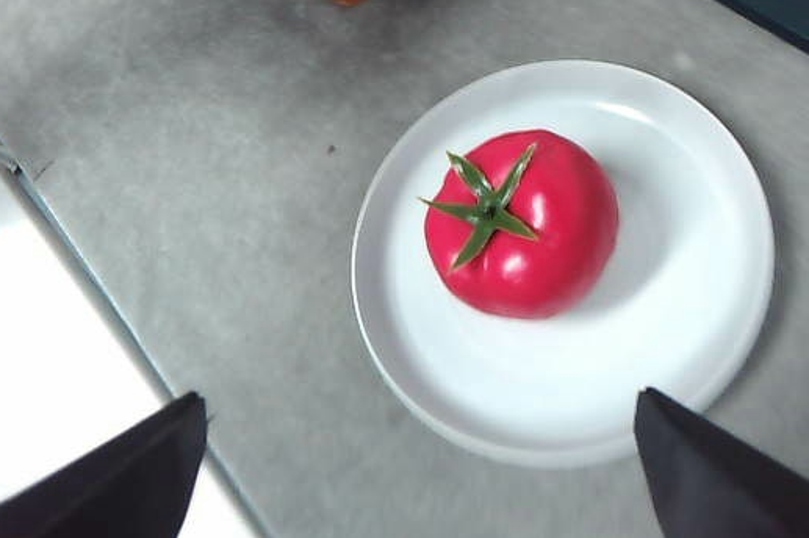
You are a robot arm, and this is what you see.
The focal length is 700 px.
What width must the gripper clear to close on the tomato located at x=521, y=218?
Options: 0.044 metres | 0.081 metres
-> 0.081 metres
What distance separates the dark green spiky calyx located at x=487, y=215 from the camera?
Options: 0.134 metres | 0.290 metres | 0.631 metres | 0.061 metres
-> 0.290 metres
